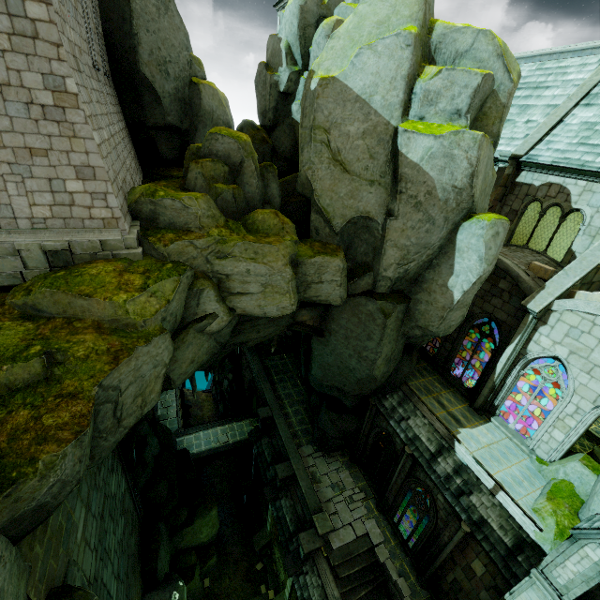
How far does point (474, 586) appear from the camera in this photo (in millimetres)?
12500

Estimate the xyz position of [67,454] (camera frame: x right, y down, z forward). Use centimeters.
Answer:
(-396, 262, 509)

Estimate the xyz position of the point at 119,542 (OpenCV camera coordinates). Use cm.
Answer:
(-714, 959, 1188)

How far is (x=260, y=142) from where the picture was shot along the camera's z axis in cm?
1966

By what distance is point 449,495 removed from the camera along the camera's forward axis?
13242mm

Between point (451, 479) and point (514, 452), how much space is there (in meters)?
3.16

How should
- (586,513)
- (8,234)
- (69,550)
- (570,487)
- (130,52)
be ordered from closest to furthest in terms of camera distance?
(69,550), (8,234), (586,513), (570,487), (130,52)

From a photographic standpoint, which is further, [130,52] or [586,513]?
[130,52]

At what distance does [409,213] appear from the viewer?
11.2m

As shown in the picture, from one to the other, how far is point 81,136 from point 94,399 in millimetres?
7182

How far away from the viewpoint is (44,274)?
838cm

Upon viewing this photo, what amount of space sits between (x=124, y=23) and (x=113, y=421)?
17.9 m

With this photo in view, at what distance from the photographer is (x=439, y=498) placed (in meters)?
13.8

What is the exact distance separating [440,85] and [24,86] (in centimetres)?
1205

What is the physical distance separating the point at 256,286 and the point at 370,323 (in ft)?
17.6

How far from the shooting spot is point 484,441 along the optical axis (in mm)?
14023

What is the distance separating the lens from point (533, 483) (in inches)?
492

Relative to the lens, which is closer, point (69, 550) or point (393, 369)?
point (69, 550)

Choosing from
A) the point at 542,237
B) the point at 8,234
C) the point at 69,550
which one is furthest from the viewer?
the point at 542,237

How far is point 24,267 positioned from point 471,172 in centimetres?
1408

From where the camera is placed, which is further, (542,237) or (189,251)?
(542,237)

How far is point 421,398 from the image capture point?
16000mm

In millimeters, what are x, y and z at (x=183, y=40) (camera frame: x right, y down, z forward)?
(-6189, -13744, 15906)
